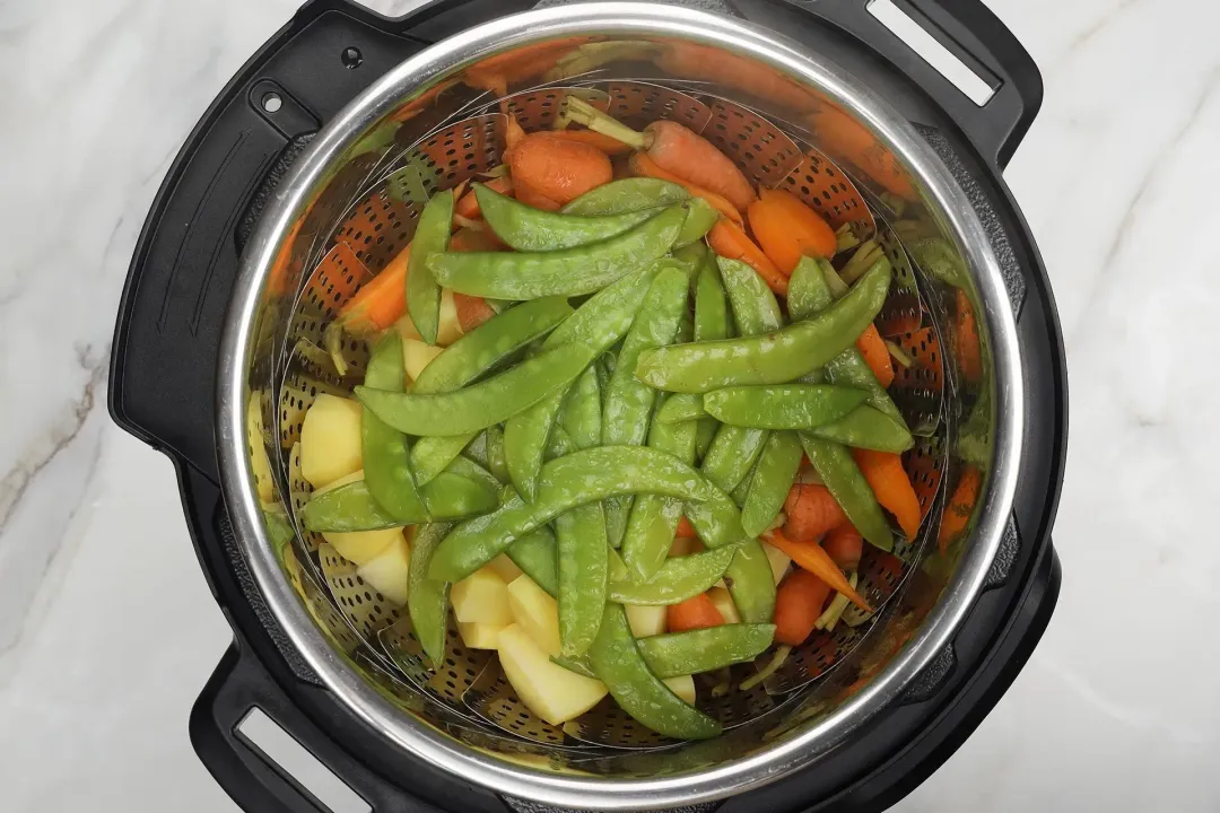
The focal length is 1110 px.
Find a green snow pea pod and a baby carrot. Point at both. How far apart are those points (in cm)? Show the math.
Green snow pea pod: at (564, 497), depth ~ 35.5 cm
Baby carrot: at (790, 229), depth ~ 36.9 cm
Gap across the image ~ 11.6 cm
Depth gap = 36.9 - 35.5 = 1.4 cm
Total distance = sqrt(gap across the image**2 + depth gap**2) = sqrt(11.6**2 + 1.4**2) = 11.7 cm
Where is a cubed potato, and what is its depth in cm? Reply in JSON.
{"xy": [545, 679], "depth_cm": 36.1}
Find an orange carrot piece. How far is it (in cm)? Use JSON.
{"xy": [696, 192], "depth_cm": 37.1}
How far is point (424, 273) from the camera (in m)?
0.36
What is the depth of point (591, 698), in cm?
36.6
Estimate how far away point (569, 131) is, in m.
0.37
